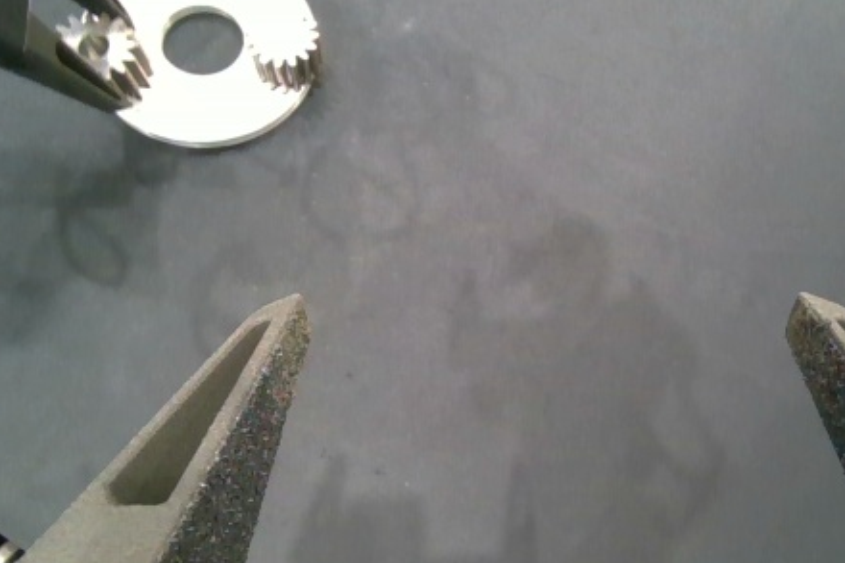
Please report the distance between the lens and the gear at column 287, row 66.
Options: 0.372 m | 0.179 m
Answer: 0.372 m
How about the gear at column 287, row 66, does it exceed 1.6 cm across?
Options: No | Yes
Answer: Yes
